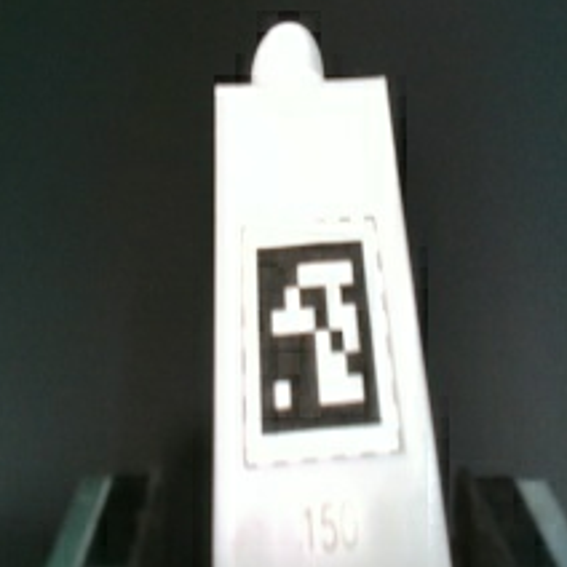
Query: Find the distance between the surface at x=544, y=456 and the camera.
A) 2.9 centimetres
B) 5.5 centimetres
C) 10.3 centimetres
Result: C)
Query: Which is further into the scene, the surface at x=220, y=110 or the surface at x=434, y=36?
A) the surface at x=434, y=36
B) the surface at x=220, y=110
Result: A)
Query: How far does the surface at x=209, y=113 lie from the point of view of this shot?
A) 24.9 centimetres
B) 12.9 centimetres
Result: B)
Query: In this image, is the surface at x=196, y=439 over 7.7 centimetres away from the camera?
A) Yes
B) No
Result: A)
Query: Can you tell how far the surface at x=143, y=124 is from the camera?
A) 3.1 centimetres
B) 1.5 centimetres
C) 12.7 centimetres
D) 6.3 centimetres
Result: C)
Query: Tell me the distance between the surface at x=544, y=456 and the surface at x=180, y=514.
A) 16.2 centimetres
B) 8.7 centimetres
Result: B)
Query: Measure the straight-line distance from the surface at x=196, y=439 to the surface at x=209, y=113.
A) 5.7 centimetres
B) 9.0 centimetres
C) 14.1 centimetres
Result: A)
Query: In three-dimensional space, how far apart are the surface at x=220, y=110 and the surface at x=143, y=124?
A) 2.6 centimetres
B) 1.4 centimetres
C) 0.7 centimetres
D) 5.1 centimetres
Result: D)
